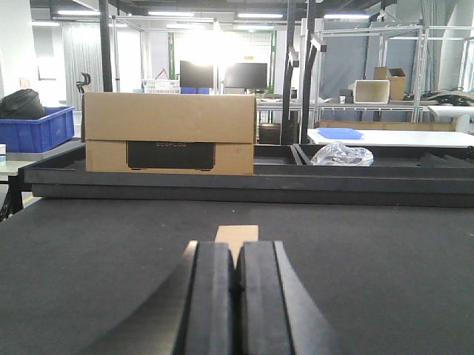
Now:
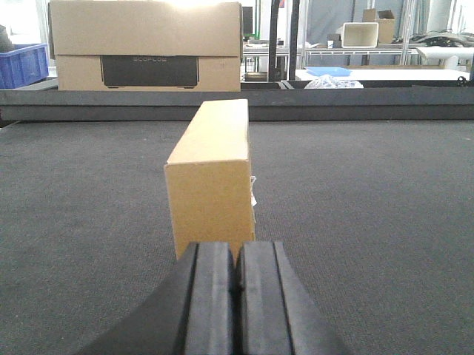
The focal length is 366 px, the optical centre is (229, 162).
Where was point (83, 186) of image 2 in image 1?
[106, 284]
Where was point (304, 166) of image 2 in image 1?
[311, 266]
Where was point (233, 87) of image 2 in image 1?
[246, 170]
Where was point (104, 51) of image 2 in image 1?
[130, 137]
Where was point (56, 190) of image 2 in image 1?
[82, 289]
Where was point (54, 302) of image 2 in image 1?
out of view
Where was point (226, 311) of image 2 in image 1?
on the gripper
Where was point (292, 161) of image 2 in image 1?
[301, 258]
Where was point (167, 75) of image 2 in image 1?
[185, 159]
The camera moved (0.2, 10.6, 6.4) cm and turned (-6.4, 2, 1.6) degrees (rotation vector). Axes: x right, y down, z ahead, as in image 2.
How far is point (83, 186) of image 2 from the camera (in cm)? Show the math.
Match in image 1: (106, 284)
Lens distortion: small
Without the rotation = (106, 284) rotated by (6.4, -2, -1.6) degrees = (98, 245)
Parallax in y = 245 - 186 = 59 px
Pixels from centre = 245 - 162 = 83 px
Depth = (focal length * move down - pixels from centre * move ahead) / parallax = (366 * 10.6 - 83 * 6.4) / 59 = (3879.6 - 531.2) / 59 = 3348.4 / 59 = 56.8 cm
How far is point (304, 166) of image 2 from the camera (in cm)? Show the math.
Match in image 1: (311, 266)
Lens distortion: small
Without the rotation = (311, 266) rotated by (6.4, -2, -1.6) degrees = (298, 220)
Parallax in y = 220 - 166 = 54 px
Pixels from centre = 220 - 162 = 58 px
Depth = (focal length * move down - pixels from centre * move ahead) / parallax = (366 * 10.6 - 58 * 6.4) / 54 = (3879.6 - 371.2) / 54 = 3508.4 / 54 = 65.0 cm
